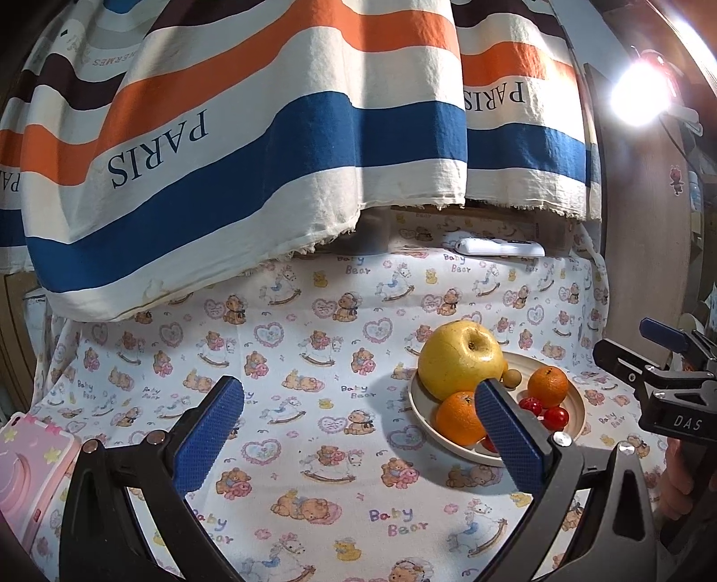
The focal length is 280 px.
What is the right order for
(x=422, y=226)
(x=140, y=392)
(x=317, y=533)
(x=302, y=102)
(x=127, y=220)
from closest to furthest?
(x=317, y=533) → (x=302, y=102) → (x=127, y=220) → (x=140, y=392) → (x=422, y=226)

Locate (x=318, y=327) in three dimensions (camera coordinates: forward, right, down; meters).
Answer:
(0.321, -0.046, 0.034)

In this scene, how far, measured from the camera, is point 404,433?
233 millimetres

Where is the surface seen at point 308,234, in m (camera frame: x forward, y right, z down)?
(0.186, -0.034, -0.045)

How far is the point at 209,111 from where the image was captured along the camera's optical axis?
19.5cm

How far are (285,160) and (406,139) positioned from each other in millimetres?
131

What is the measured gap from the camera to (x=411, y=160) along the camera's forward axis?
0.805ft

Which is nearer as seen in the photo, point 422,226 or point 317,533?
point 317,533

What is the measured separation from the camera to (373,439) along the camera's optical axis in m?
0.227

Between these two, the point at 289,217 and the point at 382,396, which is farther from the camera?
the point at 382,396

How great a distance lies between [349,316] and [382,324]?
0.042m

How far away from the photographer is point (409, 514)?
5.77 inches

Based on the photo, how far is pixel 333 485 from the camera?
0.573 ft

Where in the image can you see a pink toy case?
(30, 466)

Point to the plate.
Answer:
[419,401]

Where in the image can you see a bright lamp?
[638,96]

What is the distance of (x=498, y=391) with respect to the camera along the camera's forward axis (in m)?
0.090

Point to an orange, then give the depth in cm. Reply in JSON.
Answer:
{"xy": [548, 385], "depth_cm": 22.3}

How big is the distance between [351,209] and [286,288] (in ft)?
0.441

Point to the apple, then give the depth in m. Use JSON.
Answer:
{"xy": [459, 359], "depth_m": 0.234}

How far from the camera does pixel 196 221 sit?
21.5 centimetres

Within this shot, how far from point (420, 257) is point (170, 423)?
1.126ft
